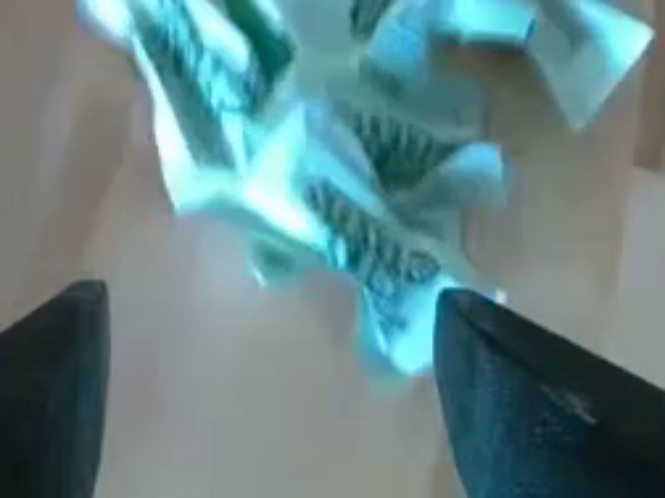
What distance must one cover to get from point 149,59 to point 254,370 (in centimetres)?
6.8

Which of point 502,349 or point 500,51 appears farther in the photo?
point 500,51

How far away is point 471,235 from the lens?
0.20m

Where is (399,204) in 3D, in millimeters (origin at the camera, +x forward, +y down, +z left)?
(174, -9, -13)

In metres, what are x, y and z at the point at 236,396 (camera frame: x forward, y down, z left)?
(0.177, 0.030, 0.020)

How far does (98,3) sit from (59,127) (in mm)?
27

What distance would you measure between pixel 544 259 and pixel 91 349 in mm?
138

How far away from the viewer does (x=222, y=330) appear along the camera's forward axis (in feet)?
0.58

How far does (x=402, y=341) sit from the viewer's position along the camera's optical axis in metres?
0.18

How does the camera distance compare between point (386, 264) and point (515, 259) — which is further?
point (515, 259)

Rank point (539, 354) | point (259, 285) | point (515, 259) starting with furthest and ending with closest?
point (515, 259) > point (259, 285) > point (539, 354)

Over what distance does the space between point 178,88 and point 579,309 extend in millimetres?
107

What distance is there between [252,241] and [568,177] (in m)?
0.09

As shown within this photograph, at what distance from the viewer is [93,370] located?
9.4cm

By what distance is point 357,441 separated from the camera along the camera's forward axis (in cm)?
18.6

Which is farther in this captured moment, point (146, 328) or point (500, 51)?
point (500, 51)

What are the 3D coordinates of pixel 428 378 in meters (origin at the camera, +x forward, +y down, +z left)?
(0.193, 0.028, -0.020)

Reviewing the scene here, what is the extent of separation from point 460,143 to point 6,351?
0.12 meters

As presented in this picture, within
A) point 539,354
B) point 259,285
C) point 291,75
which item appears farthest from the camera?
point 259,285

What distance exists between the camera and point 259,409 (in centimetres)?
17.9

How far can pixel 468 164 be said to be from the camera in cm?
18.7

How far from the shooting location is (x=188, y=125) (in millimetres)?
170

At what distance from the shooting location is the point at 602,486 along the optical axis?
7.8cm
